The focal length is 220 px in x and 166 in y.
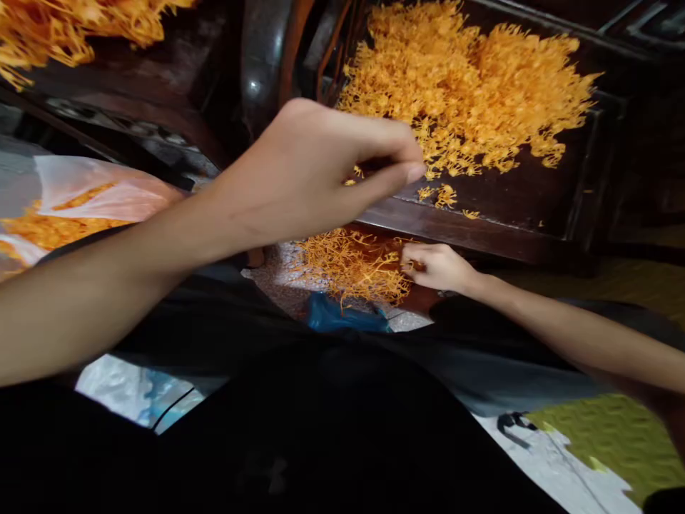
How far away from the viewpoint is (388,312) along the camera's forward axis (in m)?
0.725

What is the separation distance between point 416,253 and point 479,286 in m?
0.103

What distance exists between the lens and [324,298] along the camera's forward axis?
0.628 meters

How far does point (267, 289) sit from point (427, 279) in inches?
19.58

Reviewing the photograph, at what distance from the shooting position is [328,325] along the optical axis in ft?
1.733

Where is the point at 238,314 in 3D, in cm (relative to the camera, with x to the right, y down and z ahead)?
(-13.4, 9.7, 27.8)

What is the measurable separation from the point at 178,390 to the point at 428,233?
57.4cm

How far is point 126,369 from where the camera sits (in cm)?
33.9

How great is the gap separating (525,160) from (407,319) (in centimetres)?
61.0

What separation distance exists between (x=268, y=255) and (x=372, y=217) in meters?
0.406

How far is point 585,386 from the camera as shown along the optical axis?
0.322 m

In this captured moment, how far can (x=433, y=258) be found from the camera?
322mm

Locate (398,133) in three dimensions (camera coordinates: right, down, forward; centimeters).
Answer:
(2.7, -8.1, 11.4)

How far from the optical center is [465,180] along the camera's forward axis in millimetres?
421

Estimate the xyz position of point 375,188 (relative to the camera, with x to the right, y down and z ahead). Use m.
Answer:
(0.018, -0.050, 0.125)

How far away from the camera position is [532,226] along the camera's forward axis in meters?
0.445

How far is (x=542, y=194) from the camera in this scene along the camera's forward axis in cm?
45.4
